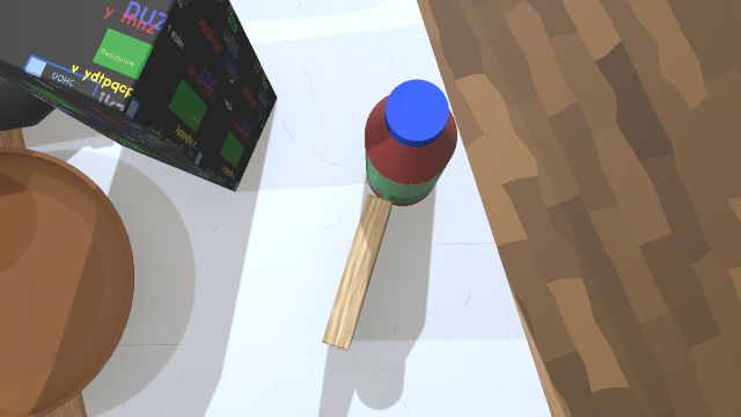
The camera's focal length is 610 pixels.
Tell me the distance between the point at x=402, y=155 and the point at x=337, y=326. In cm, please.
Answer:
approximately 11.1 cm
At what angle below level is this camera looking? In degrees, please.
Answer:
approximately 82°
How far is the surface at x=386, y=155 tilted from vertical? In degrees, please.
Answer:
approximately 22°
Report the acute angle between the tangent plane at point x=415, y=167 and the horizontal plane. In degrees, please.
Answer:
approximately 68°
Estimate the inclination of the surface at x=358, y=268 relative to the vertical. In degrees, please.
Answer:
approximately 90°
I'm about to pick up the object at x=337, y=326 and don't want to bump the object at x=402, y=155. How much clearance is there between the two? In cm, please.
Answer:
approximately 0.7 cm
